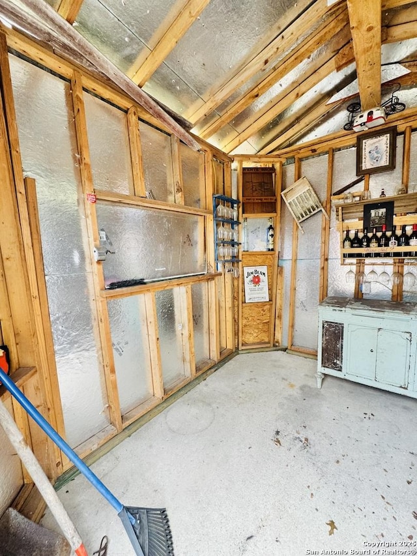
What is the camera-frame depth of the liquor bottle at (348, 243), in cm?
274.2
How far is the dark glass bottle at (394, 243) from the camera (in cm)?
247.9
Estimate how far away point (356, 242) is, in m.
2.72
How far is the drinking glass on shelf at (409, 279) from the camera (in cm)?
253.5
